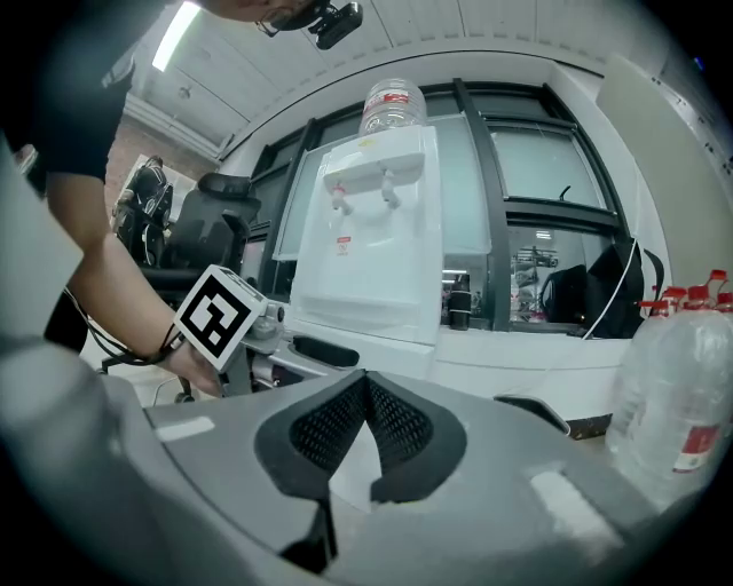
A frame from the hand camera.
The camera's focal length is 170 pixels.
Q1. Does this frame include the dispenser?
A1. yes

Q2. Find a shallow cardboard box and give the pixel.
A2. no shallow cardboard box in this image

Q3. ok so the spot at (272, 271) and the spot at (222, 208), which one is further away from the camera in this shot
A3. the spot at (272, 271)

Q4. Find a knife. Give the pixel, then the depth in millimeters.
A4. no knife in view

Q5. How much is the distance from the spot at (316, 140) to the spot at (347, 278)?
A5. 2189 millimetres

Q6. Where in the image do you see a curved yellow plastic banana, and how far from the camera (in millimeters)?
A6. not in the image

